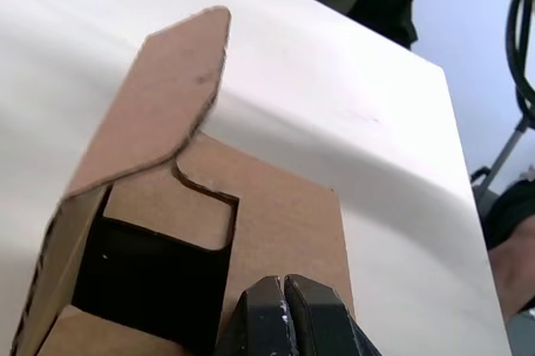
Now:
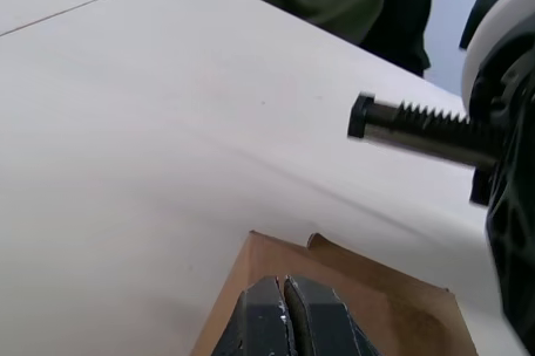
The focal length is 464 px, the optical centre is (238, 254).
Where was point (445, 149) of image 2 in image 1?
moved
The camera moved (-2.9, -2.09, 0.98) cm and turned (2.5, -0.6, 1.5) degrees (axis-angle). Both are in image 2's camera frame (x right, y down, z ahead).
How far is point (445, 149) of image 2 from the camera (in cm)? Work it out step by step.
Same point in image 1: it moved, so can't triangulate
Estimated depth ≈ 15.0 cm
